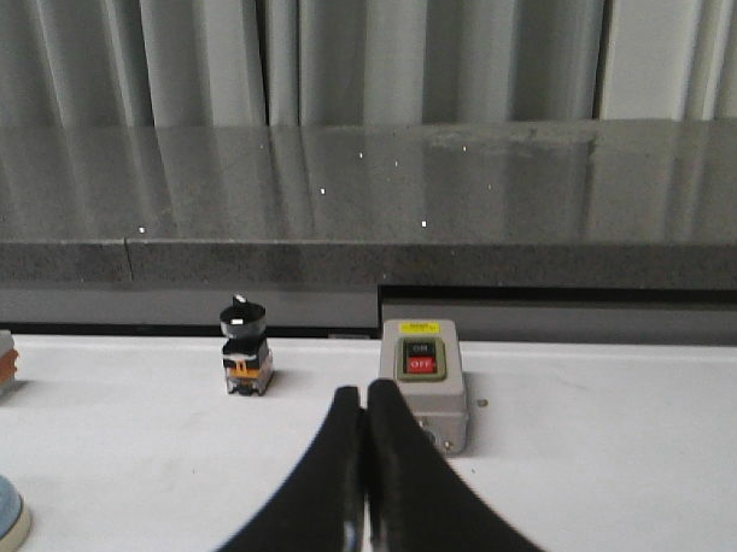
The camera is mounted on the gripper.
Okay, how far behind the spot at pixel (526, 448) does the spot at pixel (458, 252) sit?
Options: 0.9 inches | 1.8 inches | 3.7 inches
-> 3.7 inches
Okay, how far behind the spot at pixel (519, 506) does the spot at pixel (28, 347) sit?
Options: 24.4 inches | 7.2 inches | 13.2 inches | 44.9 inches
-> 7.2 inches
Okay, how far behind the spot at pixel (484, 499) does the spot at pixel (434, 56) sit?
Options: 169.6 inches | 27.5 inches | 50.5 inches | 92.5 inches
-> 27.5 inches
